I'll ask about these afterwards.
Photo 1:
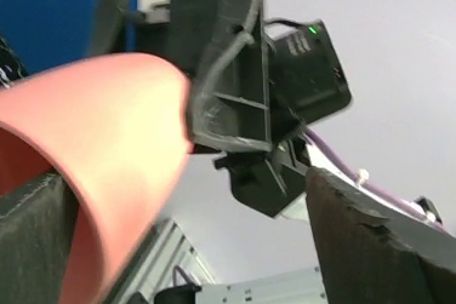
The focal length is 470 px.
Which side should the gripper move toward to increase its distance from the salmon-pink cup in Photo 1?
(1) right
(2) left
1

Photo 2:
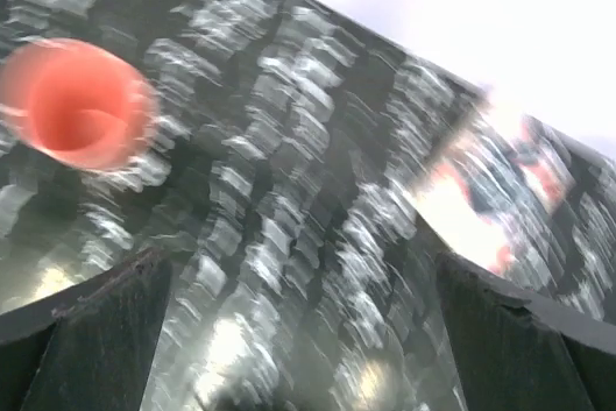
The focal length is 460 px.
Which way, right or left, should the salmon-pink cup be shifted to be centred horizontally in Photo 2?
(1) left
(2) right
2

